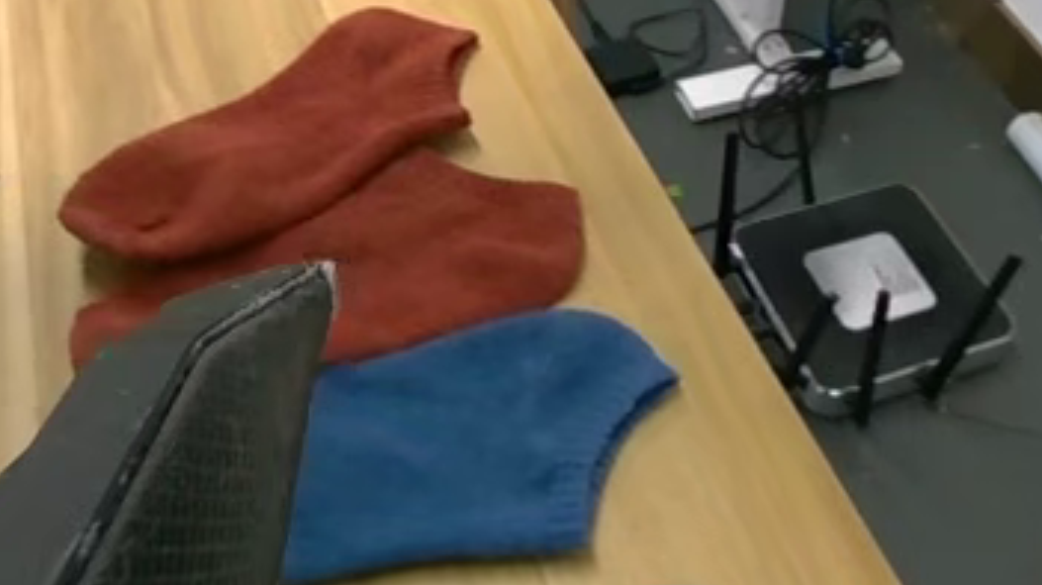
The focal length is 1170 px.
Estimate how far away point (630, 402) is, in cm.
39.8
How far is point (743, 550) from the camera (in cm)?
37.2
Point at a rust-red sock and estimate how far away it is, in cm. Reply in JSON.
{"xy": [241, 170], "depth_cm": 46.0}
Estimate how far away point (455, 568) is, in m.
0.37
